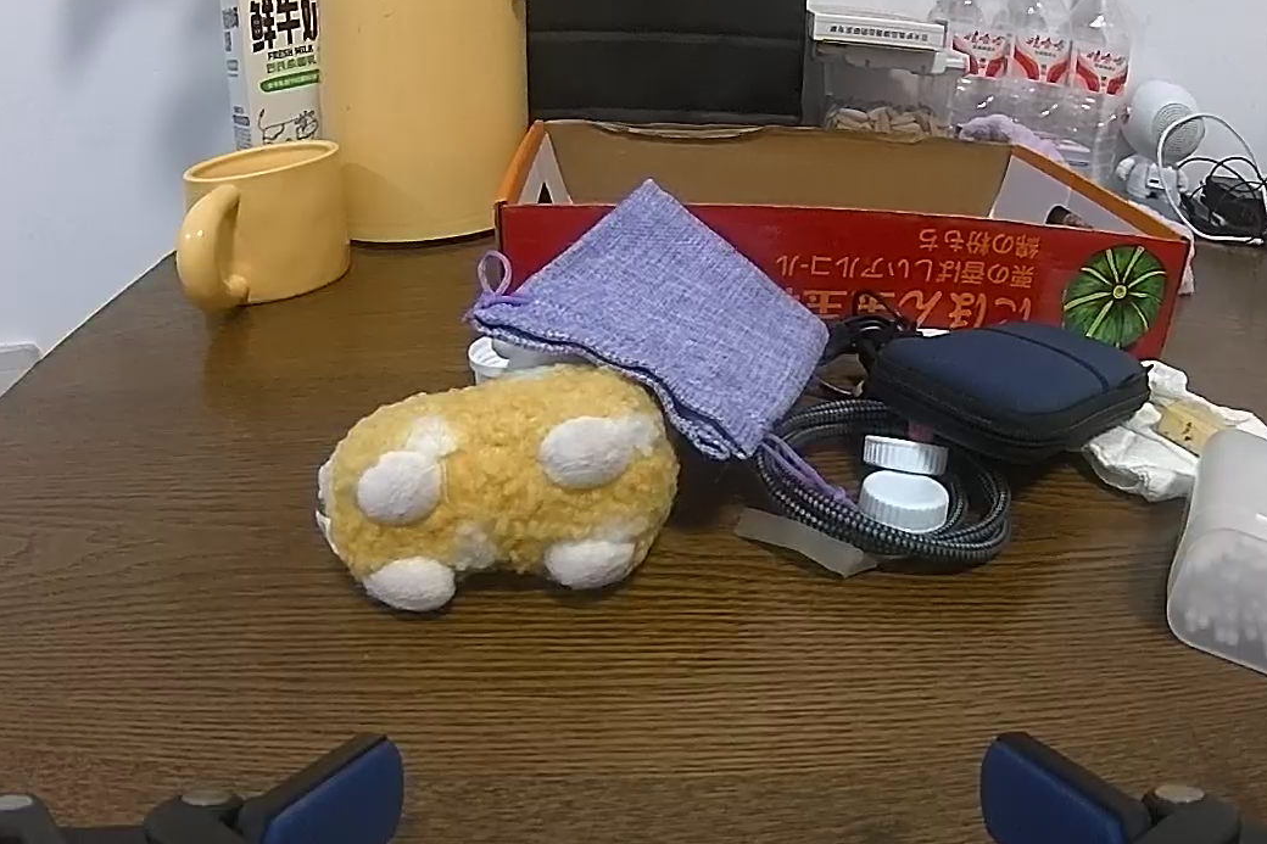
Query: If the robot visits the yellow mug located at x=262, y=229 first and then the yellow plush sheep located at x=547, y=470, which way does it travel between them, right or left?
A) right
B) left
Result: A
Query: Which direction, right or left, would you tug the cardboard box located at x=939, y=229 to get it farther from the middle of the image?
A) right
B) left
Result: A
